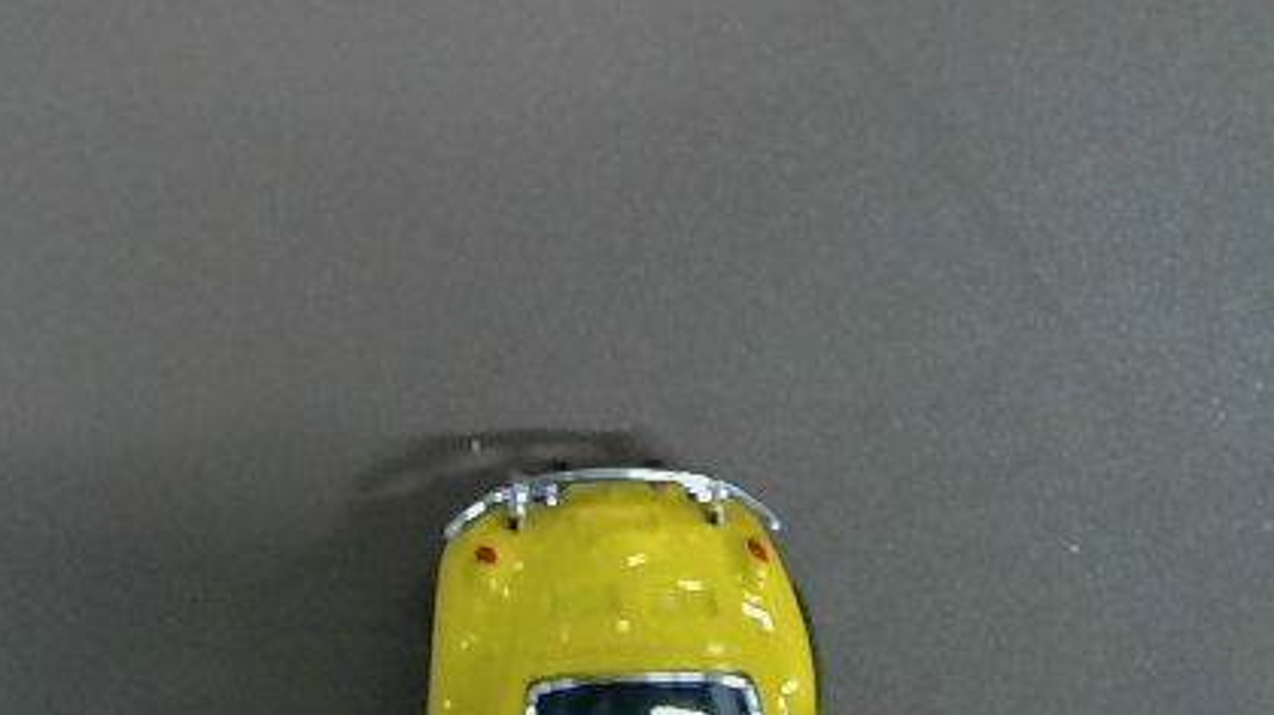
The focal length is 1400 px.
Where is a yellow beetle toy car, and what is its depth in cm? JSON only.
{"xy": [624, 658], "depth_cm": 14.6}
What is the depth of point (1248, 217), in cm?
19.1
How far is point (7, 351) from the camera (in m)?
0.179
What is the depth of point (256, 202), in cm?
18.1
